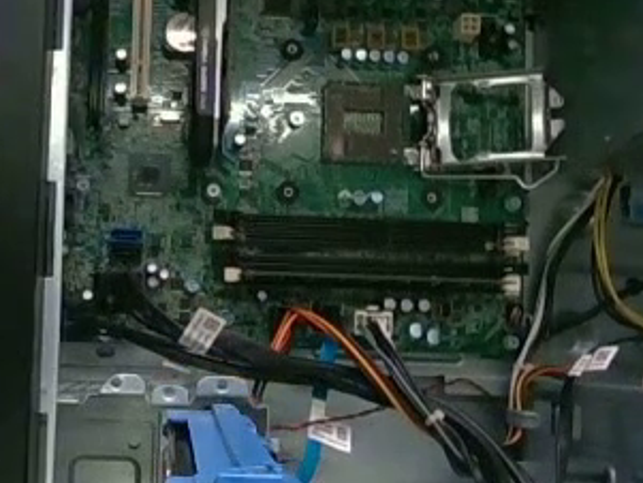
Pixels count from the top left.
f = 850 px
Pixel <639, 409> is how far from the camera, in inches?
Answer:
That's 14.0 in.
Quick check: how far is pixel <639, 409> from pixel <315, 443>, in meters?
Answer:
0.133 m
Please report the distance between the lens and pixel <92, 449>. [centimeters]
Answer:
Around 42.6 cm.
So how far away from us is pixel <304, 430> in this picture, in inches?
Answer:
Estimated at 15.7 in.
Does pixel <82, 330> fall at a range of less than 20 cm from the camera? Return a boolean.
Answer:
False
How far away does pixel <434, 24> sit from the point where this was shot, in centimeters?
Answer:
Pixel <434, 24> sits about 47.1 cm away.
